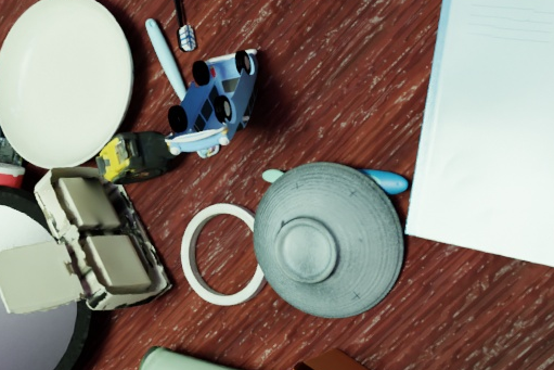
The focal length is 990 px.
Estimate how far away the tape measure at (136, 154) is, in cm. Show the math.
Edges: (97, 167), (176, 156)
Actual size parallel to the image plane ≈ 7.7 cm
Size in the image = √((176 - 97)² + (167 - 156)²) = 80 px
Depth = focal length · actual size / size in the image = 990 · 7.7 / 80 = 95.3 cm
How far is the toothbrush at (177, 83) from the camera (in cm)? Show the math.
Edges: (145, 22), (221, 145)
Actual size parallel to the image plane ≈ 14.1 cm
Size in the image = √((221 - 145)² + (145 - 22)²) = 145 px
Depth = focal length · actual size / size in the image = 990 · 14.1 / 145 = 96.3 cm
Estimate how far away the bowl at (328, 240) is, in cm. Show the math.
Edges: (328, 162), (329, 318)
Actual size parallel to the image plane ≈ 13.2 cm
Size in the image = √((329 - 328)² + (318 - 162)²) = 156 px
Depth = focal length · actual size / size in the image = 990 · 13.2 / 156 = 83.8 cm
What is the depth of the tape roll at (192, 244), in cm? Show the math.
Edges: (222, 202), (222, 306)
Actual size parallel to the image plane ≈ 9.7 cm
Size in the image = 306 - 202 = 104 px
Depth = focal length · actual size / size in the image = 990 · 9.7 / 104 = 92.3 cm
